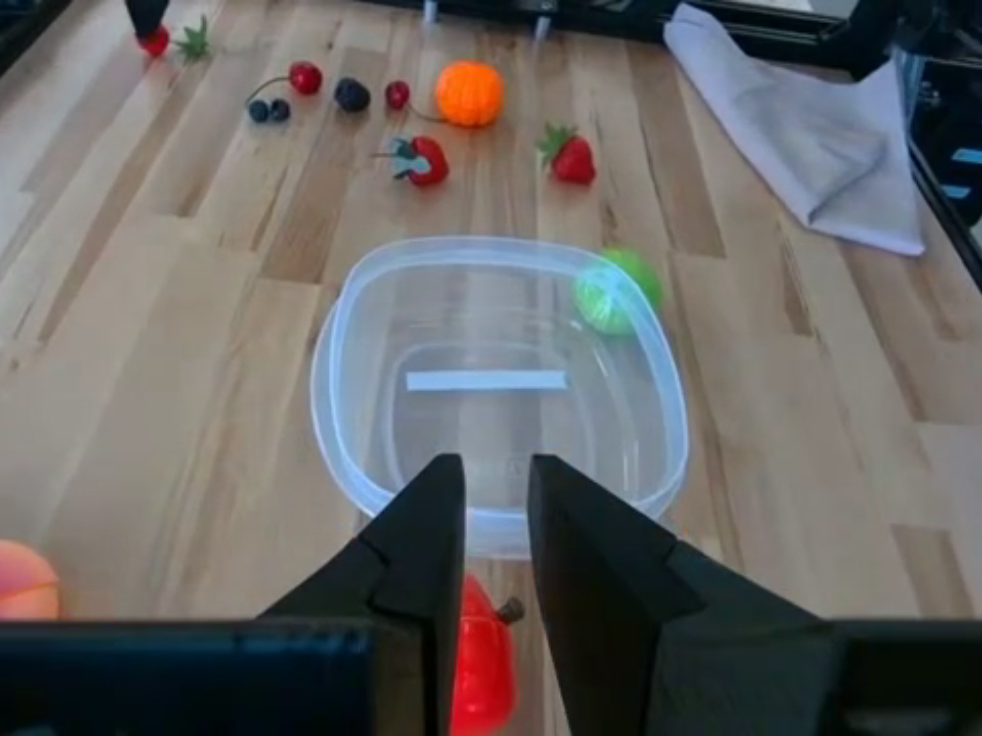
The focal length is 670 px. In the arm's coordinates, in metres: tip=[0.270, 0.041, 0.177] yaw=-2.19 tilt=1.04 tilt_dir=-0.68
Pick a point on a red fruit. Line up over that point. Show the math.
Red fruit: at (567, 152)
Going straight down, the gripper lands at: (427, 732)
Offset right in the picture ≈ 0.090 m
Offset up in the picture ≈ 0.364 m
Picture right, in the arm's axes = (cos(yaw), sin(yaw)) = (cos(-2.19), sin(-2.19)) = (-0.580, -0.814)
Picture up, in the arm's axes = (-sin(yaw), cos(yaw)) = (0.814, -0.580)
Move = offset right * picture right + offset up * picture up = 0.090 * (-0.580, -0.814) + 0.364 * (0.814, -0.580) = (0.244, -0.284) m
Goal = tip + move = (0.270, 0.041) + (0.244, -0.284) = (0.514, -0.243) m
Length of the move = sqrt(0.244^2 + (-0.284)^2) = 0.374 m
Lined up already (within 0.02 m)? 0.374 >= 0.02, so no
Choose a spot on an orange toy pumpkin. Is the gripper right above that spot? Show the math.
Orange toy pumpkin: at (467, 90)
Going straight down, the gripper lands at: (427, 732)
Offset right in the picture ≈ 0.019 m
Offset up in the picture ≈ 0.420 m
Picture right, in the arm's axes = (cos(yaw), sin(yaw)) = (cos(-2.19), sin(-2.19)) = (-0.580, -0.814)
Picture up, in the arm's axes = (-sin(yaw), cos(yaw)) = (0.814, -0.580)
Move = offset right * picture right + offset up * picture up = 0.019 * (-0.580, -0.814) + 0.420 * (0.814, -0.580) = (0.331, -0.259) m
Goal = tip + move = (0.270, 0.041) + (0.331, -0.259) = (0.601, -0.218) m
Length of the move = sqrt(0.331^2 + (-0.259)^2) = 0.420 m
Lined up (within 0.02 m)? 0.420 >= 0.02, so no
